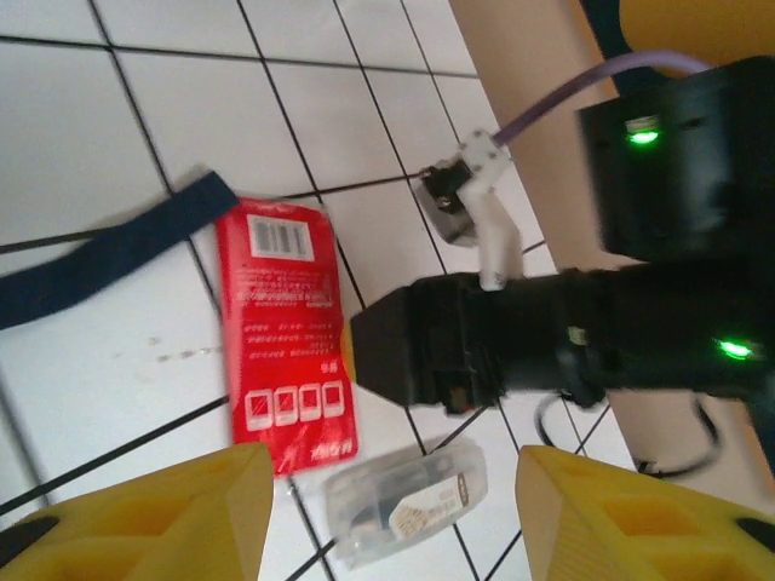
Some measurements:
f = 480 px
[INFO] the navy backpack strap sideways correction (millimeters): left 134
[INFO] gripper tip distance to the red packet (millimeters): 193
[INFO] camera depth of the navy backpack strap (millimeters): 226
